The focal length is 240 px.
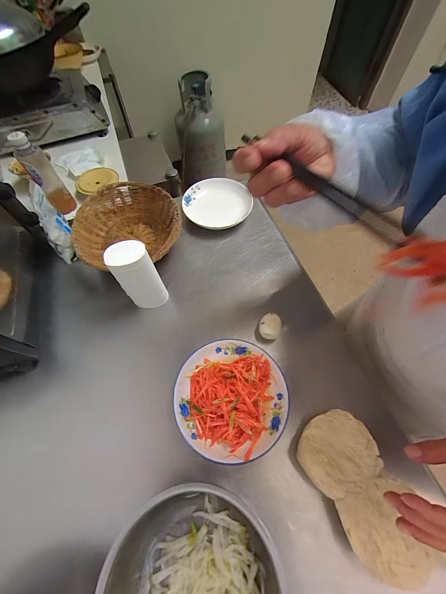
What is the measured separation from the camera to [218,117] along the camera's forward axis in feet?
5.199

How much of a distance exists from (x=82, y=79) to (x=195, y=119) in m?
0.738

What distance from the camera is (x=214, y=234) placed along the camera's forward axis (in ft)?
1.971

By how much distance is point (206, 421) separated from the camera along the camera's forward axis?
1.278 ft

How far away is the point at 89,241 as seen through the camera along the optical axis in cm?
55.3

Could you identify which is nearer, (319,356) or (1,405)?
(1,405)

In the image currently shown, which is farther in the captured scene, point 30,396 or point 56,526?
point 30,396

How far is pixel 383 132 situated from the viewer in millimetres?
270

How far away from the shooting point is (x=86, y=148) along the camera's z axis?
0.746 m

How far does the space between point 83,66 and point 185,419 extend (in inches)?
49.24

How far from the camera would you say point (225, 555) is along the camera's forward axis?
0.322 meters

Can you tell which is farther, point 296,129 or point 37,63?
point 37,63

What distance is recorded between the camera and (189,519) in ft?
1.141

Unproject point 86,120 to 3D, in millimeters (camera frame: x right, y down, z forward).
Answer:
(-439, -572, 754)

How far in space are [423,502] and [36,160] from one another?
2.703ft

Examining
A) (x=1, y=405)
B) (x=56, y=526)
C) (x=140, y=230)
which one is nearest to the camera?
(x=56, y=526)

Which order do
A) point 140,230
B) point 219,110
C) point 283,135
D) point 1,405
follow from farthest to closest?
point 219,110, point 140,230, point 1,405, point 283,135

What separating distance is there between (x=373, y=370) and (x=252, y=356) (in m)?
0.363

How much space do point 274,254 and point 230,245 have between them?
10.9cm

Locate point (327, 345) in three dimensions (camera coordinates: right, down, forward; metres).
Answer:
(0.286, 0.134, 0.657)

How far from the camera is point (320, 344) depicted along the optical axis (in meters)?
0.666

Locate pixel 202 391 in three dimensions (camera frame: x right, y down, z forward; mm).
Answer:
(-33, 158, 401)

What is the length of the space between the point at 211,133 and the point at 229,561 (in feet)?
5.808
